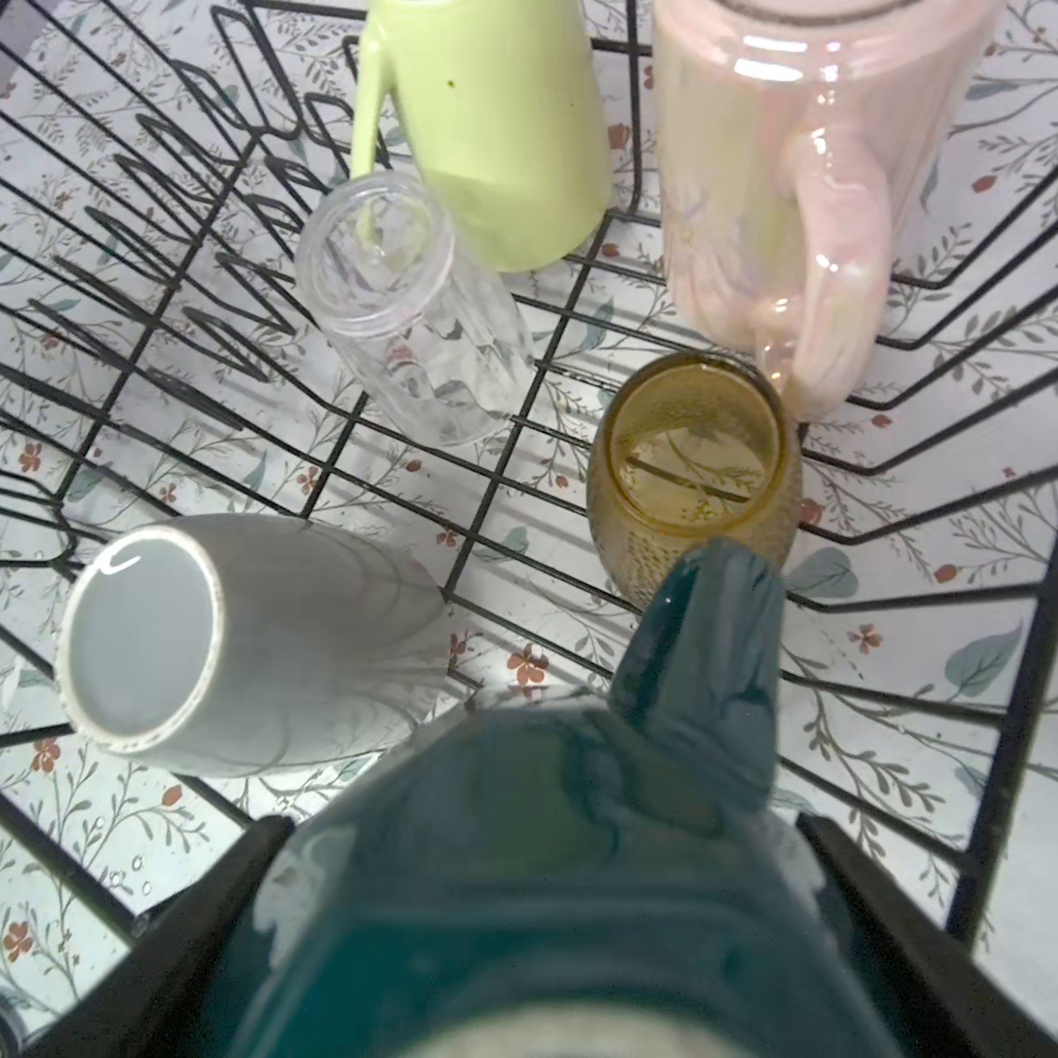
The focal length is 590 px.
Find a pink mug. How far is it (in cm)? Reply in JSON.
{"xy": [809, 93], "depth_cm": 13.6}
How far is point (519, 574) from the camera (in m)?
0.265
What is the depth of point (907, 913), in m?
0.072
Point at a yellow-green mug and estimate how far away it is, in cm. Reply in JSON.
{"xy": [486, 68], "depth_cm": 19.6}
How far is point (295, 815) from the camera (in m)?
0.264
